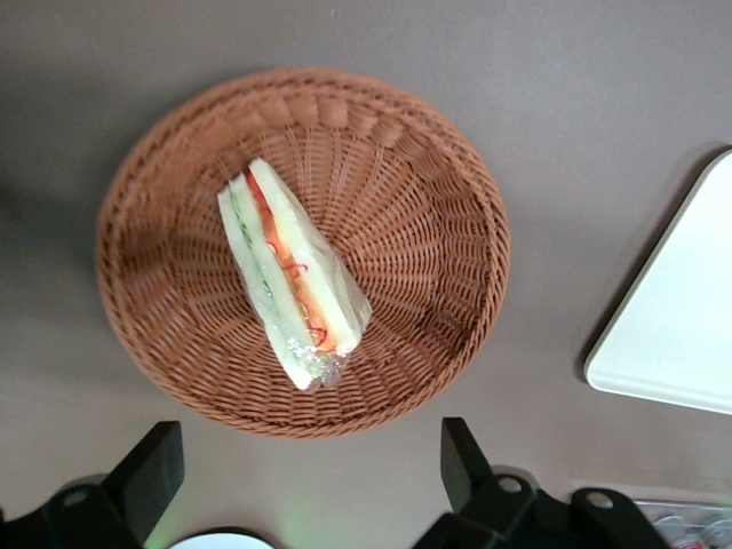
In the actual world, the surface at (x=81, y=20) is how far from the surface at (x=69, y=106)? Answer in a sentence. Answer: The surface at (x=81, y=20) and the surface at (x=69, y=106) sit about 5.5 cm from each other.
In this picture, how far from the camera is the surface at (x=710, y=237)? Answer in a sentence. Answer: From the lens, the surface at (x=710, y=237) is about 41.5 cm away.
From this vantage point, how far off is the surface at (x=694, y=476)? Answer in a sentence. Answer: The distance from the camera to the surface at (x=694, y=476) comes out to 58.4 cm.
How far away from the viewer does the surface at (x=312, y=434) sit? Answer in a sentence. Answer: The distance from the camera to the surface at (x=312, y=434) comes out to 38.4 cm.
